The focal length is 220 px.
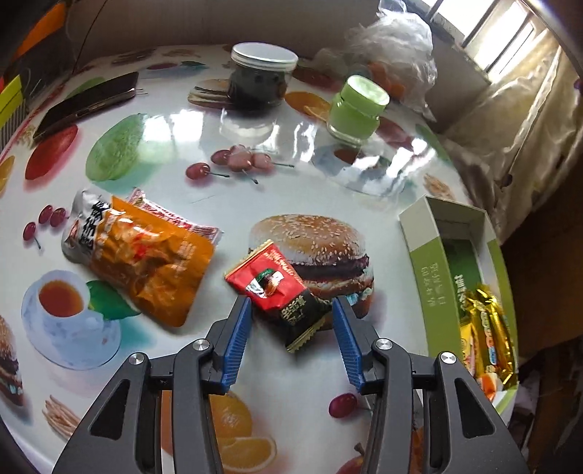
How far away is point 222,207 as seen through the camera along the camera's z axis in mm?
149

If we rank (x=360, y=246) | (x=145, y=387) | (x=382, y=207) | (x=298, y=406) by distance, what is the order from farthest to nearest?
1. (x=382, y=207)
2. (x=360, y=246)
3. (x=298, y=406)
4. (x=145, y=387)

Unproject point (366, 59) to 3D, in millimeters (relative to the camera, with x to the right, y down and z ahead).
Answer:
(130, -316, 270)

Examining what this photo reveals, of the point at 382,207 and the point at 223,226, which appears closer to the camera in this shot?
the point at 223,226

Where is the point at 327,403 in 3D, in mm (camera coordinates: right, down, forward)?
(24, 100, 114)

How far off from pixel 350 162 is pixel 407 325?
0.159 meters

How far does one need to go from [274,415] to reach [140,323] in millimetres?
95

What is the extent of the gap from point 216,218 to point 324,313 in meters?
0.092

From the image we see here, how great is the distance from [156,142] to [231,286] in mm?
142

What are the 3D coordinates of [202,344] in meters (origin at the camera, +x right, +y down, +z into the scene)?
(-0.034, 0.039, 0.077)

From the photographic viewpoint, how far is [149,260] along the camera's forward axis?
4.14 inches

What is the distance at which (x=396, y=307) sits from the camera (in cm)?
15.5

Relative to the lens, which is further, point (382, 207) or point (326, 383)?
point (382, 207)

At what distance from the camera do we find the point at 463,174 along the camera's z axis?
0.437 metres

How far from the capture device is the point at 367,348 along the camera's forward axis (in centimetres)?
7.5

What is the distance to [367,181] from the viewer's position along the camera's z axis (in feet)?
0.659

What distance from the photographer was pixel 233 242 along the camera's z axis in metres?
0.141

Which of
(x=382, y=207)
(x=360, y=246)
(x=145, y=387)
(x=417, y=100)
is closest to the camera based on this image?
(x=145, y=387)

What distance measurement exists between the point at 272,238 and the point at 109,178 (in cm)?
14.3

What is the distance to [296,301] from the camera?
0.120 m

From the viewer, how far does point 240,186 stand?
15.9cm

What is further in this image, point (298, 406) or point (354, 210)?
point (354, 210)

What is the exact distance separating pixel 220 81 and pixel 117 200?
208mm
